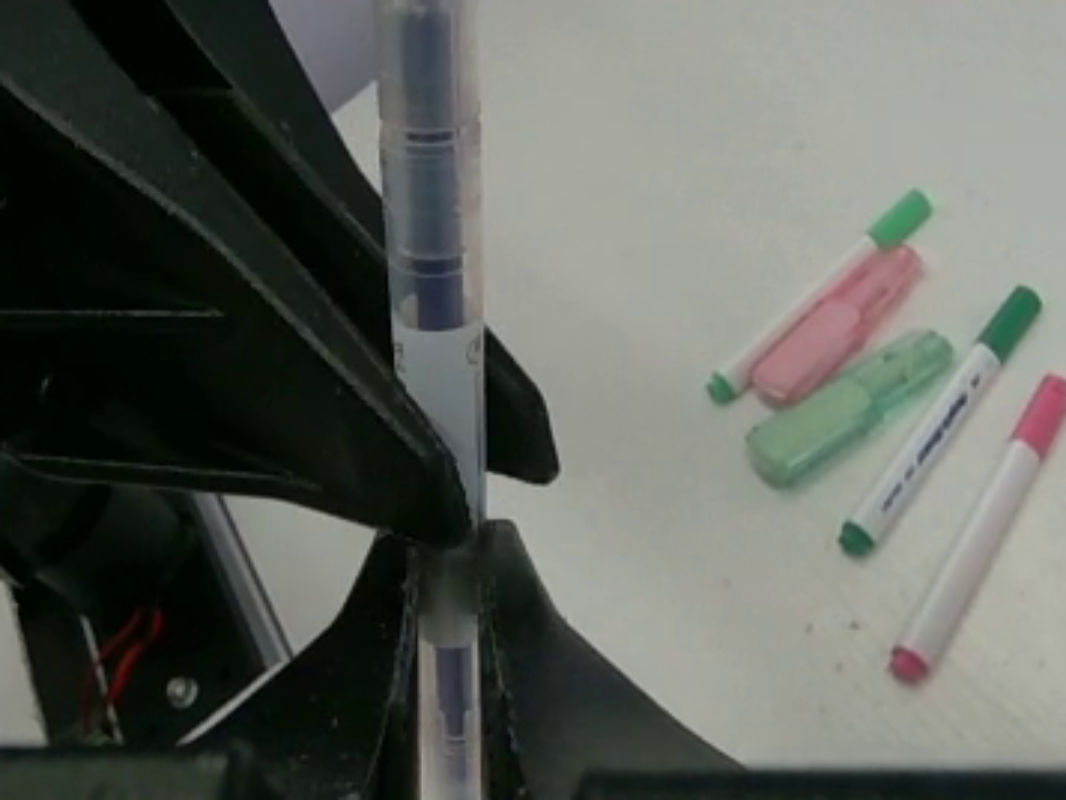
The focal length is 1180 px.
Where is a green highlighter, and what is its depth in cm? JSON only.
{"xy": [876, 386], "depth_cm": 44.5}
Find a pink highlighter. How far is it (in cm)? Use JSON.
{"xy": [849, 311], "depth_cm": 47.0}
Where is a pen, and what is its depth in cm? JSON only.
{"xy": [962, 571], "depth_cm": 39.2}
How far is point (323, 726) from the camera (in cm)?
8.6
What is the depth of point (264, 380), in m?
0.139
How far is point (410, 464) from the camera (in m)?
0.128
